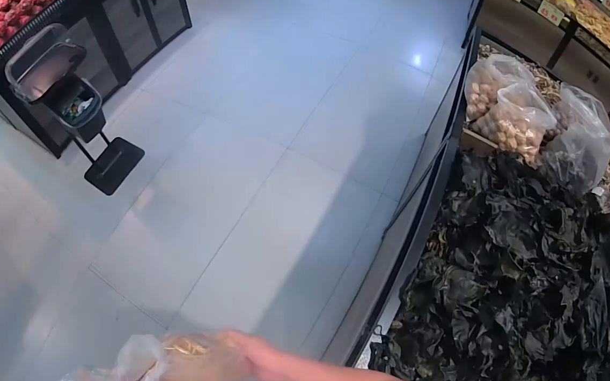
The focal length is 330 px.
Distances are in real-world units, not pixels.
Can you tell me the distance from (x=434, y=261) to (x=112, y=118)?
219.3cm

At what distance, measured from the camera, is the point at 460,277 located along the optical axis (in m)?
0.64

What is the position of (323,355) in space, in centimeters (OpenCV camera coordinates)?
(9.4, 71.9, 131.8)

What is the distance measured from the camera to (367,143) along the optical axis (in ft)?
7.04

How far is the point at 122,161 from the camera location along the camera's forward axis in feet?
6.11

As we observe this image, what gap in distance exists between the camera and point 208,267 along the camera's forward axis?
1.70m

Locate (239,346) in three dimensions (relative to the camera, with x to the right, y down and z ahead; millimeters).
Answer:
(-110, 270, 517)

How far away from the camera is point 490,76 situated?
2.887 feet

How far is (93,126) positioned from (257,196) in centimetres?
101.8

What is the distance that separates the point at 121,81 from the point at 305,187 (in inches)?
63.16

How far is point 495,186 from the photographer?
0.81m

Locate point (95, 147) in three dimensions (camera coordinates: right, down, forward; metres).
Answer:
(-1.284, -0.307, 1.740)

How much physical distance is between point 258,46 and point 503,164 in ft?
7.14

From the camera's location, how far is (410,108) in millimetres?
2405

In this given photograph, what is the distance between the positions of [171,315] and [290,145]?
123.5cm

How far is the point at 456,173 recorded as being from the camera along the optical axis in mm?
868

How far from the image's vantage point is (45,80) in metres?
1.03

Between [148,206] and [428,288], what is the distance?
5.332ft

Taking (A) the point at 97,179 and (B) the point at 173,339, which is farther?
(A) the point at 97,179
